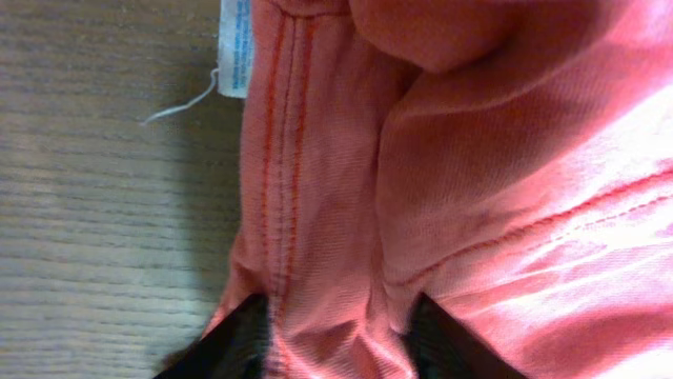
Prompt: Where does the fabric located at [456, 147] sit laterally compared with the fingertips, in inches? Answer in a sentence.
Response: Measured sideways from the fingers, the position of the fabric located at [456, 147] is 1.0 in right.

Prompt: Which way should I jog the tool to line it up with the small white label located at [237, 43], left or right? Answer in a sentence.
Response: The side of the gripper that the small white label located at [237, 43] is on is the left.

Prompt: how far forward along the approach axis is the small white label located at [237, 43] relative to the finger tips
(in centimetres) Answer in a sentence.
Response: The gripper's remaining advance to be level with the small white label located at [237, 43] is 1.4 cm.

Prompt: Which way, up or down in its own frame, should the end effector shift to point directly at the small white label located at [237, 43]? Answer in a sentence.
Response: In the gripper frame, the vertical direction toward the small white label located at [237, 43] is up.

